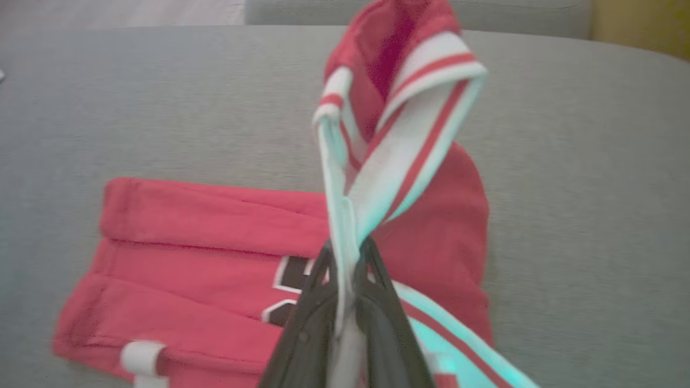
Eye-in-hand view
Query: What's the depth of point 138,5 in this frame in cm?
Result: About 117.2 cm.
Query: What's the depth to point 175,364 in cm?
Result: About 17.9 cm.
Query: Point 94,367 is how far from point 175,364 in cm?
Result: About 5.9 cm.
Query: distance from camera to point 188,81 in cm?
Result: About 31.6 cm.
